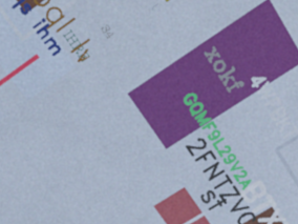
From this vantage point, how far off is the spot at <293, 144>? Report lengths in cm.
Approximately 21.2 centimetres.
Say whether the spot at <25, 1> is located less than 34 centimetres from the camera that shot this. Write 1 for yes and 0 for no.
1
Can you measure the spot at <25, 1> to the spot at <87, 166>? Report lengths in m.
Close to 0.070 metres.
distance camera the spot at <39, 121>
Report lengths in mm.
I'd estimate 204 millimetres.
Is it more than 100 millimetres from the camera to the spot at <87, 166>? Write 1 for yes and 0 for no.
1
